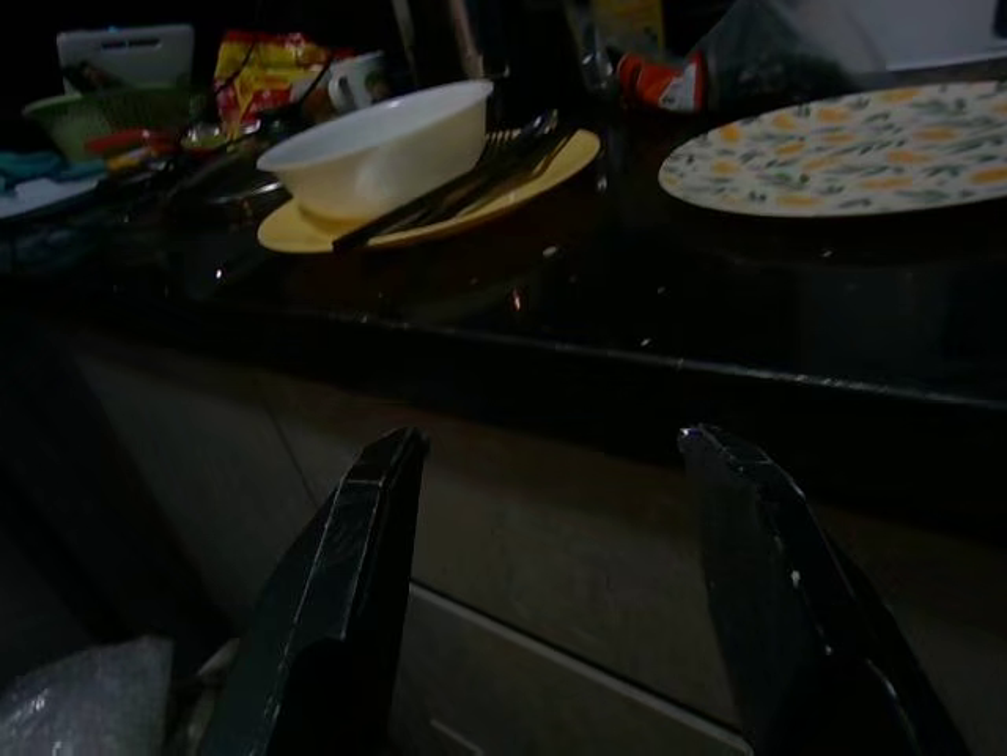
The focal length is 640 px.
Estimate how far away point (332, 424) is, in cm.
40.5
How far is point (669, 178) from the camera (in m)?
0.322
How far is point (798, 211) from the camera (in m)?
0.245
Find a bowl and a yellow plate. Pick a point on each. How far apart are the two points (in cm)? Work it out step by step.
Bowl: at (368, 161), depth ≈ 34.9 cm
Yellow plate: at (291, 229), depth ≈ 39.4 cm
Difference across the image ≈ 6.3 cm
Depth difference = 39.4 - 34.9 = 4.5 cm
Distance = √(difference across the image² + depth difference²) = √(6.3² + 4.5²) = 7.7 cm
